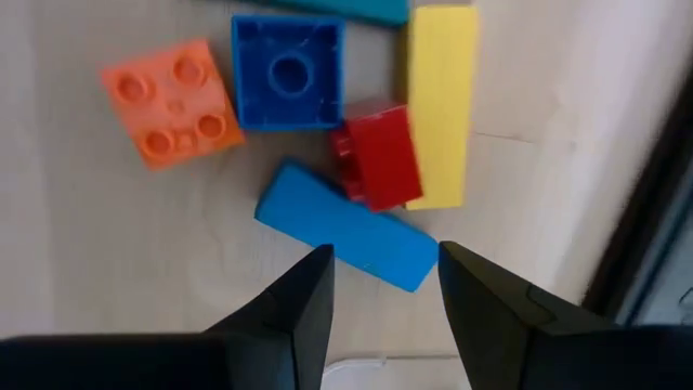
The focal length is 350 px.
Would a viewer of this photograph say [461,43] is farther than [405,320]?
No

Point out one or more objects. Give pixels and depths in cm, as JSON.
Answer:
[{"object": "light-blue bar", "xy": [347, 225], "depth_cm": 13.0}]

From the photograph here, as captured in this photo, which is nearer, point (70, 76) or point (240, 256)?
point (70, 76)

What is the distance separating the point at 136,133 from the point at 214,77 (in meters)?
0.03

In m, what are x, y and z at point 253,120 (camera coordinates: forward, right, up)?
(0.106, -0.029, 0.023)

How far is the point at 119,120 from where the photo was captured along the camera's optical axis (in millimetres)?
116

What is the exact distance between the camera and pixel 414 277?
5.75 inches

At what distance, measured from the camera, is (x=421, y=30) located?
111 millimetres

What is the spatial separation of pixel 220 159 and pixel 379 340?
0.370ft

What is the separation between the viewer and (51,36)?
0.10m

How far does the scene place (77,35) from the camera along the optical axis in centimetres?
10.5

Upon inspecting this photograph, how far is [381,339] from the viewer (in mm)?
171

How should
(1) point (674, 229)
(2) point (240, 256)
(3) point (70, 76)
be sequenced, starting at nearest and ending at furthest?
(3) point (70, 76)
(2) point (240, 256)
(1) point (674, 229)

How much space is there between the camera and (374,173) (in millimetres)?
111

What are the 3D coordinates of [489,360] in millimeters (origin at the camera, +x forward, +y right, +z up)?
(68, 28, -32)

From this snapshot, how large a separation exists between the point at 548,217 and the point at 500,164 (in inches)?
1.59

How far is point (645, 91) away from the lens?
0.15 m

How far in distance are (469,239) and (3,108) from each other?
17.7 centimetres
